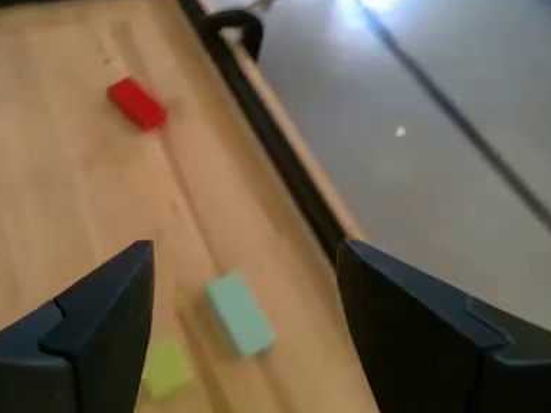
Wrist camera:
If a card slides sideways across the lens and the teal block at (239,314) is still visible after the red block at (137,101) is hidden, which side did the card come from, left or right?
Left

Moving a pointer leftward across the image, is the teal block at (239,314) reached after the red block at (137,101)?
No

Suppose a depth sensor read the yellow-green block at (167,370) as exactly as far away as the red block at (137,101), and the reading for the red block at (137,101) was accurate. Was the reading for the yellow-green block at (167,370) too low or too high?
Too high

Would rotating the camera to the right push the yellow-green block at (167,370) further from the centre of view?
Yes

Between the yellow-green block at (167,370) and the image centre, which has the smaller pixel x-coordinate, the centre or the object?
The object

